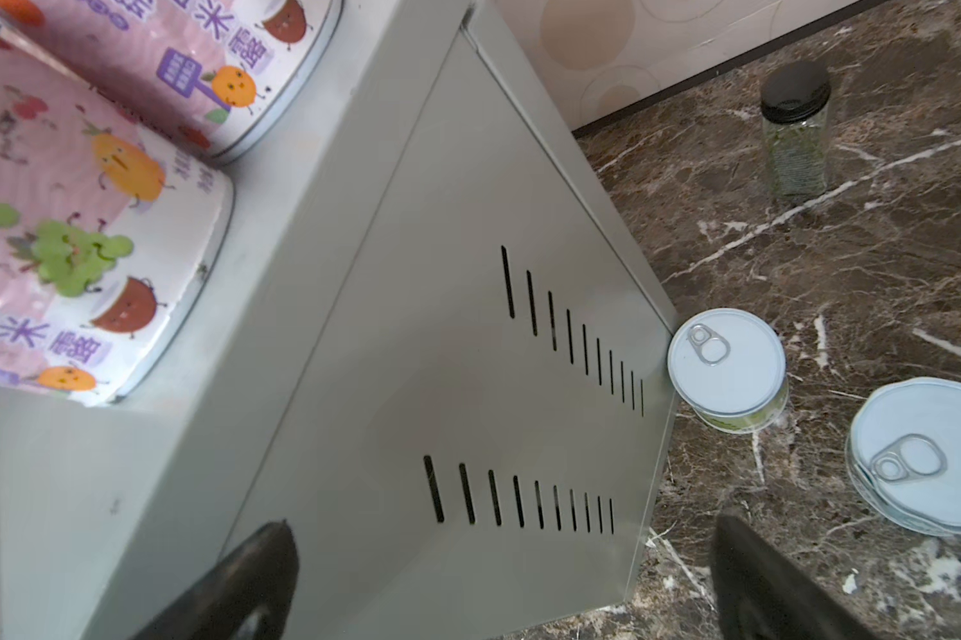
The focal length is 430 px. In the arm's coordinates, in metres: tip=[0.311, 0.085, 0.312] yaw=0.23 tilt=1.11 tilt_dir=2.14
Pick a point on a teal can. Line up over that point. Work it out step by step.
Teal can: at (946, 455)
Going straight down, the gripper lands at: (730, 559)
Error right in the picture: about 0.127 m
Error up in the picture: about 0.043 m
Picture right, in the arm's axes = (cos(yaw), sin(yaw)) = (cos(0.23), sin(0.23)) = (0.974, 0.228)
Picture up, in the arm's axes = (-sin(yaw), cos(yaw)) = (-0.228, 0.974)
Move = error right * picture right + error up * picture up = 0.127 * (0.974, 0.228) + 0.043 * (-0.228, 0.974) = (0.114, 0.071) m
Target = tip + move = (0.311, 0.085) + (0.114, 0.071) = (0.425, 0.156) m
Distance to move = sqrt(0.114^2 + 0.071^2) = 0.134 m
Lined up to begin with (within 0.02 m)? 0.134 >= 0.02, so no
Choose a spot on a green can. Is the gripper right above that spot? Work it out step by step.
Green can: at (726, 368)
Going straight down, the gripper lands at: (730, 559)
Error right in the picture: about 0.035 m
Error up in the picture: about 0.109 m
Picture right, in the arm's axes = (cos(yaw), sin(yaw)) = (cos(0.23), sin(0.23)) = (0.974, 0.228)
Picture up, in the arm's axes = (-sin(yaw), cos(yaw)) = (-0.228, 0.974)
Move = error right * picture right + error up * picture up = 0.035 * (0.974, 0.228) + 0.109 * (-0.228, 0.974) = (0.009, 0.114) m
Target = tip + move = (0.311, 0.085) + (0.009, 0.114) = (0.320, 0.199) m
Distance to move = sqrt(0.009^2 + 0.114^2) = 0.114 m
Lined up (within 0.02 m)? 0.114 >= 0.02, so no
